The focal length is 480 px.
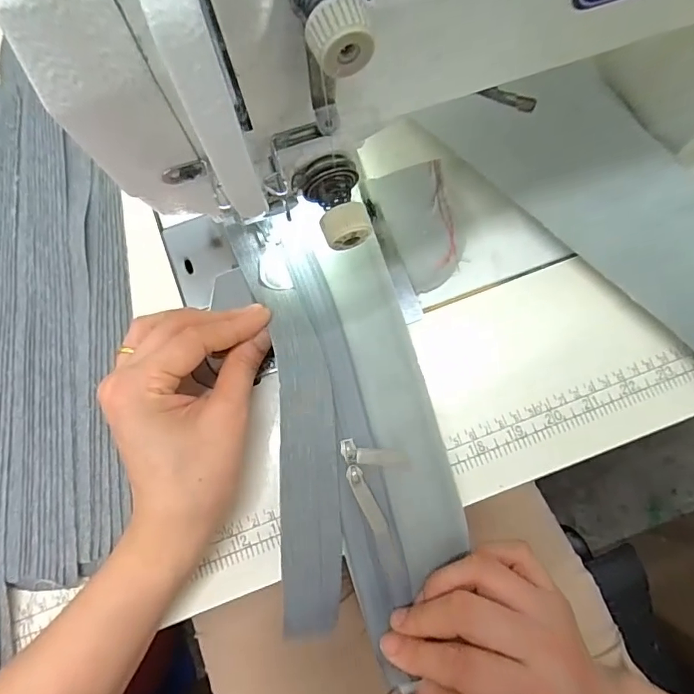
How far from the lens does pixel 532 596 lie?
0.26 m

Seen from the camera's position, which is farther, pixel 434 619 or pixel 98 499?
pixel 98 499

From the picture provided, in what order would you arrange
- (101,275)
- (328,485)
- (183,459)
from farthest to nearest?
(101,275) > (328,485) > (183,459)

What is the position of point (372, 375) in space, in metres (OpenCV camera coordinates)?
(0.016, 0.018, 0.298)

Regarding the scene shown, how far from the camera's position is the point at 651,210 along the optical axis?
0.29 m

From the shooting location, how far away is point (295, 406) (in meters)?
0.27

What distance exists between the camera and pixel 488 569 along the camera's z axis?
0.861ft

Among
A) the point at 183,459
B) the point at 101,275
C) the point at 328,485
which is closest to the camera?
the point at 183,459

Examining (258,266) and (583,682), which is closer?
(583,682)

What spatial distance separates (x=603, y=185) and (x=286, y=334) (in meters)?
0.22

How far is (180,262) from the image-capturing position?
0.32 meters

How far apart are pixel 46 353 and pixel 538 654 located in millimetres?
321

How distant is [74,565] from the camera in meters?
0.27

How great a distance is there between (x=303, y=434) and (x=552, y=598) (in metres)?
0.16

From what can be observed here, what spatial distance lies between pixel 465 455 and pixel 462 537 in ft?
0.16

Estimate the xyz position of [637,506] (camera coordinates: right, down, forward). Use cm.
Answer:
(58.4, 32.1, 95.9)

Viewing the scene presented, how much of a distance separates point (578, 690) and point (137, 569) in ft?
0.73

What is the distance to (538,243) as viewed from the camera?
315 mm

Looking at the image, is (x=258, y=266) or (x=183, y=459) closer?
(x=183, y=459)

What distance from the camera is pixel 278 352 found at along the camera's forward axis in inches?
10.66

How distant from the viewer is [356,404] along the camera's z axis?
294mm

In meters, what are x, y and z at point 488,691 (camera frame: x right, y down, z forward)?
(0.068, 0.164, 0.227)

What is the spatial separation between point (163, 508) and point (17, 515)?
112mm
